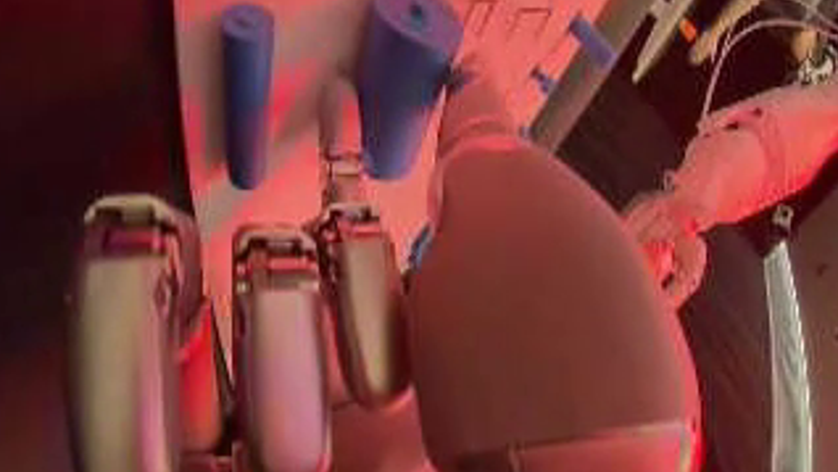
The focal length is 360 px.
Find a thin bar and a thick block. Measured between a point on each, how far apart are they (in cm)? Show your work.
Thin bar: at (246, 83), depth: about 8.7 cm
Thick block: at (404, 75), depth: about 11.9 cm
Offset across the image: about 4.3 cm
Depth offset = 11.9 - 8.7 = 3.2 cm
Distance = sqrt(offset across the image^2 + depth offset^2) = sqrt(4.3^2 + 3.2^2) = 5.4 cm
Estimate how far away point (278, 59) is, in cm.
11.1
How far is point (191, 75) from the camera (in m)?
0.09
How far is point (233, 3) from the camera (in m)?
0.09
